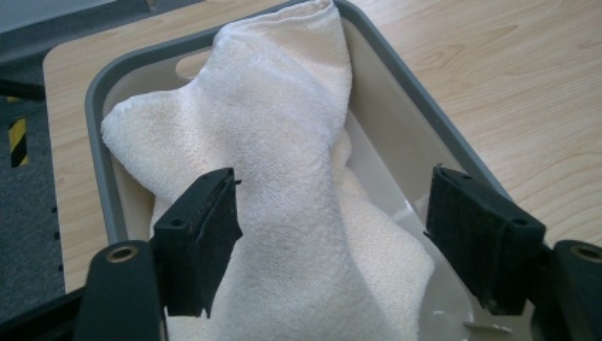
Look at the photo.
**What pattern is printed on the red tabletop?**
The tabletop isn't red; it is a light wood colour with a wood-grain look.

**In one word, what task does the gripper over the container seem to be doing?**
Grasping

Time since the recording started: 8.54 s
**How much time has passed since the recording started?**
8.54 seconds have passed since the recording started.

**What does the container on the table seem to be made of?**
It seems to be made of plastic.

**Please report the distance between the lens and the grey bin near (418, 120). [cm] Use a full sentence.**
From where the picture was taken, the grey bin near (418, 120) is about 19.9 cm away.

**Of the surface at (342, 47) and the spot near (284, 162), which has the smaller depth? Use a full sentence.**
Weighing the surface at (342, 47) against the spot near (284, 162) for camera distance, the nearer is the spot near (284, 162).

